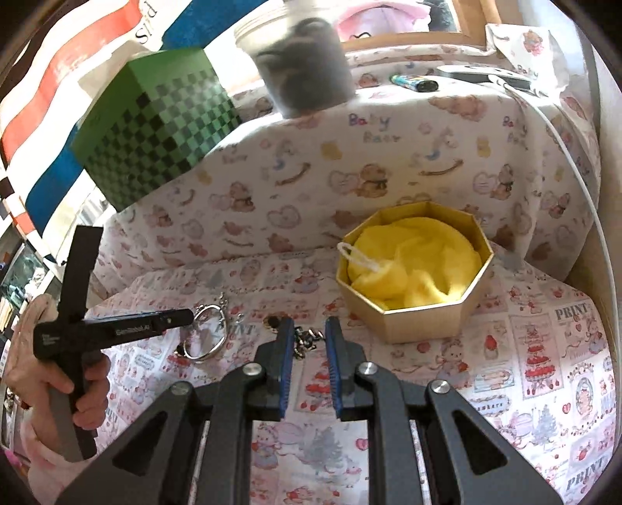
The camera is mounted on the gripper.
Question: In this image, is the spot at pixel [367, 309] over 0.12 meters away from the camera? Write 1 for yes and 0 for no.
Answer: 1

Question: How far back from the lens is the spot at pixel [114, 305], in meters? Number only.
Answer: 0.38

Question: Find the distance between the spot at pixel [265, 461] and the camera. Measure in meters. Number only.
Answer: 0.12

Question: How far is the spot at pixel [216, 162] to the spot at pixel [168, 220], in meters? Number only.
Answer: 0.13

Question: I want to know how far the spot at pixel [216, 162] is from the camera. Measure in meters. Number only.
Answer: 0.20

